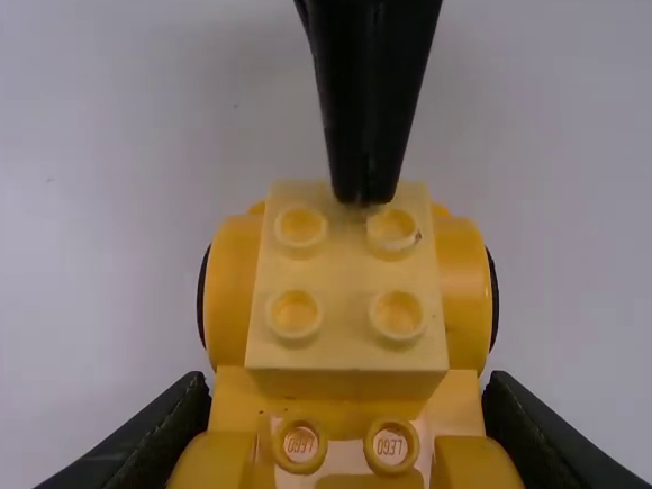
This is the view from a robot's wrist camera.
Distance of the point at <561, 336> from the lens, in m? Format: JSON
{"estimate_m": 0.109}

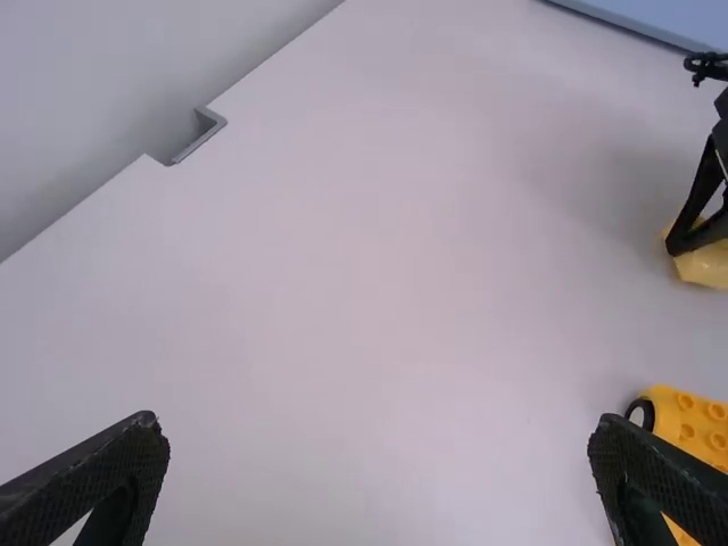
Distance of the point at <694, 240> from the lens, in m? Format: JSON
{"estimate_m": 0.277}

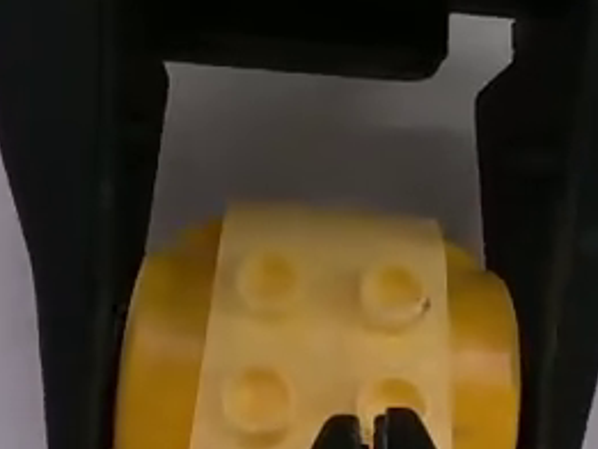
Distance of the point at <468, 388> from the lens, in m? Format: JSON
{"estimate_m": 0.117}

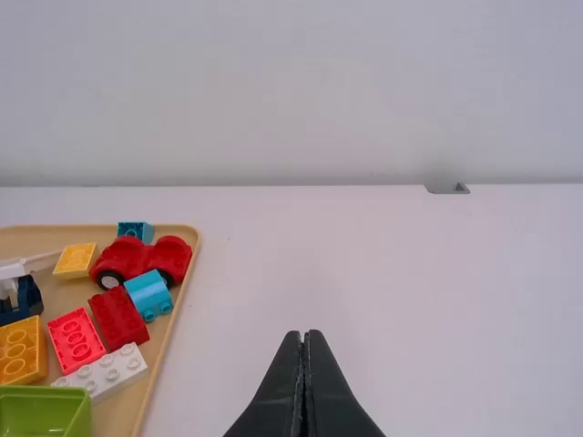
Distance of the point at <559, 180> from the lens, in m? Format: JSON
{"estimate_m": 0.610}

